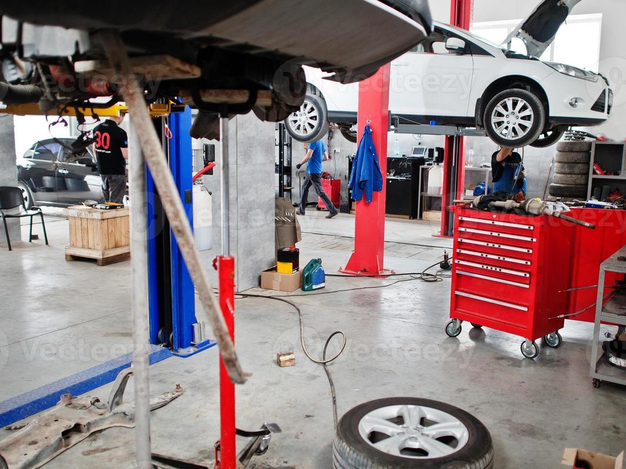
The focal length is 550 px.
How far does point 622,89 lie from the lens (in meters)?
9.99

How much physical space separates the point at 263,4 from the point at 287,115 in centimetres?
126

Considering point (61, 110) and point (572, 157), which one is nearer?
point (61, 110)

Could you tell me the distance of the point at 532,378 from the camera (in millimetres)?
3369

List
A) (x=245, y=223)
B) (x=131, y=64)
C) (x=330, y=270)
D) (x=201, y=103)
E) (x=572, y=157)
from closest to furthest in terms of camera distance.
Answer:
(x=131, y=64), (x=201, y=103), (x=245, y=223), (x=330, y=270), (x=572, y=157)

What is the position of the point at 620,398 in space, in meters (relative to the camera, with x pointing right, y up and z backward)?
(1.78, -0.95, -3.09)

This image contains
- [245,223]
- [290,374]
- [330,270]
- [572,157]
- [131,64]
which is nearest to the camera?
[131,64]

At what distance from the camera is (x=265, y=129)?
17.8 feet

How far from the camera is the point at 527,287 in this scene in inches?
143

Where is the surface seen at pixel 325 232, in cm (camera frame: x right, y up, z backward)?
(23, 4, -927)

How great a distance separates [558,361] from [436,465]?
6.74 ft

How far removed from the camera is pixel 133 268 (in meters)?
1.42

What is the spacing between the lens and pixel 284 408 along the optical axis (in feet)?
9.65

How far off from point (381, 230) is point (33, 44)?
4937 millimetres

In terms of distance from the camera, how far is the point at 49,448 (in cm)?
243

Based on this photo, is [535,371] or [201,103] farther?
[535,371]

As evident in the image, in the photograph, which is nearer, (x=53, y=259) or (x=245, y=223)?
(x=245, y=223)

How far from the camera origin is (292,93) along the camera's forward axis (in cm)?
217

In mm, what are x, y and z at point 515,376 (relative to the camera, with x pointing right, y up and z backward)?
(1281, -896, -3403)

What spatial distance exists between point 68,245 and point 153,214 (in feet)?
14.4

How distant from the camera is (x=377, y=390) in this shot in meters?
3.16

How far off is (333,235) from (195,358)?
541cm

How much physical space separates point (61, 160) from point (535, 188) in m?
8.88
